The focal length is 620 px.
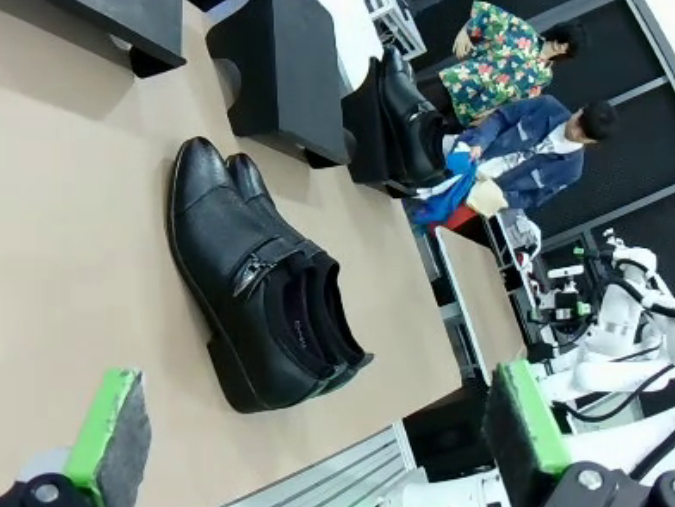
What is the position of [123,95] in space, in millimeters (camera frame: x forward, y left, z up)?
(557, 204, 148)

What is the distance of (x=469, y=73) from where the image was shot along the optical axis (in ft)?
10.805

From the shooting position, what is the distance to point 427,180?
118.5 centimetres

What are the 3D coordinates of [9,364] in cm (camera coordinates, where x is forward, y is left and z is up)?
(34.6, 20.2, -7.2)

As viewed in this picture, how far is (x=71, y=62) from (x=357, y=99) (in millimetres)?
718

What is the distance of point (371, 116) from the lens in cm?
112.8

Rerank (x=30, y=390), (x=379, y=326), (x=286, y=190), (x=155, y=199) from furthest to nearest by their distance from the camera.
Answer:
(x=379, y=326), (x=286, y=190), (x=155, y=199), (x=30, y=390)

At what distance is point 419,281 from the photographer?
1262 millimetres

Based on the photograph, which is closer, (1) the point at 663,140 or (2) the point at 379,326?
(2) the point at 379,326

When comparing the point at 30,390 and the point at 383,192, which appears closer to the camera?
the point at 30,390

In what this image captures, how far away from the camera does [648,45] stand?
4054 millimetres

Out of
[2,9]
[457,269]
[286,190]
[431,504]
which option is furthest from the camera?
[457,269]

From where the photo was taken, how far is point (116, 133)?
527mm

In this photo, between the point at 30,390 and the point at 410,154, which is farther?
the point at 410,154

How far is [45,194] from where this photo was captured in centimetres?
42.5

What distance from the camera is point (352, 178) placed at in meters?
1.105

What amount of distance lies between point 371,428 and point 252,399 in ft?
0.986

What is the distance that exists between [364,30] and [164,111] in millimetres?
1394

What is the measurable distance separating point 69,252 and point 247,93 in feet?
1.249

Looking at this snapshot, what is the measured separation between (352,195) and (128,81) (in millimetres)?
544

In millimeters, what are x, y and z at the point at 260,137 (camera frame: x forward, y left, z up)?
(754, 94, 142)

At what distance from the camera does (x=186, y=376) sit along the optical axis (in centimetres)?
50.4

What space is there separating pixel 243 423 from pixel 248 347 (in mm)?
81
